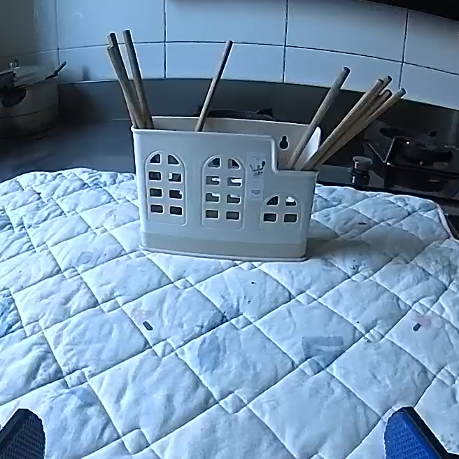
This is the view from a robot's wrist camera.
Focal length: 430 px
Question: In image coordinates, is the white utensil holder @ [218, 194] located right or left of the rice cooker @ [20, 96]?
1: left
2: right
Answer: 2: right

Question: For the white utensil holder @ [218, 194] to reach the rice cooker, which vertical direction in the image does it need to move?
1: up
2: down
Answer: 1: up

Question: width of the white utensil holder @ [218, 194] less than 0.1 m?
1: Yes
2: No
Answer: 2: No

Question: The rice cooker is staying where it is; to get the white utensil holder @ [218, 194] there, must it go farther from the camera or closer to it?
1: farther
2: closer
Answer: 1: farther

